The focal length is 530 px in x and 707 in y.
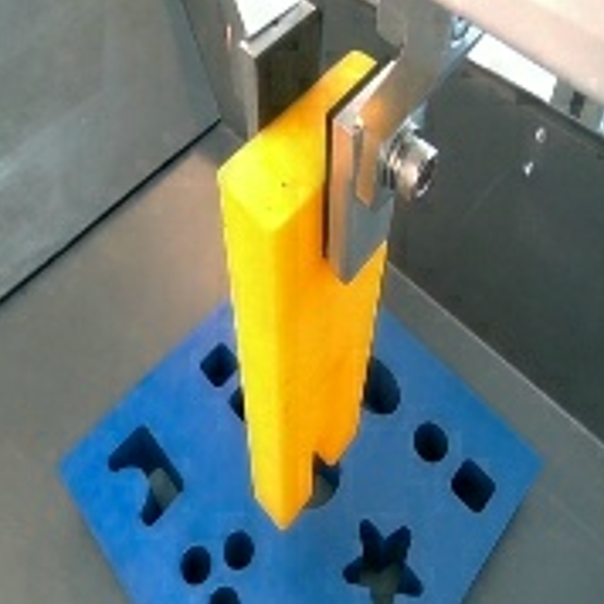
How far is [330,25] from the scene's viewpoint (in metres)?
0.455

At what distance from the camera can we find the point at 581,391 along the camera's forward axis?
40.2 centimetres

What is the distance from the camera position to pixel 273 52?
0.413 feet

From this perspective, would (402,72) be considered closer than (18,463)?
Yes

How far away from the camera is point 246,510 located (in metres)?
0.330

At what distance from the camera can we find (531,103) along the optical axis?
0.370m

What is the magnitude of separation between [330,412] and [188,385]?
7.17 inches

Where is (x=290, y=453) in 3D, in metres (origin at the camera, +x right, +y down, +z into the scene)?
(-0.005, 0.044, 0.204)

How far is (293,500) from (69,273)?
1.145 feet

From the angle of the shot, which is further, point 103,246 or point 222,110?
point 222,110

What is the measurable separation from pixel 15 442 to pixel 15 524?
52 mm

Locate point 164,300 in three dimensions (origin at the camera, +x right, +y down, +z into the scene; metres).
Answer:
(-0.124, -0.001, 0.476)

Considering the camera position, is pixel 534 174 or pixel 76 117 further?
pixel 76 117

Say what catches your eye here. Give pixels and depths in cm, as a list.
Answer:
- bar (296, 313): 15.8 cm

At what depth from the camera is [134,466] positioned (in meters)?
0.345

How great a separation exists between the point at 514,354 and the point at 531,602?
0.146 m

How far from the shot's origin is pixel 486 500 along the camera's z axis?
1.129ft

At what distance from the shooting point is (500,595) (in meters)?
0.349
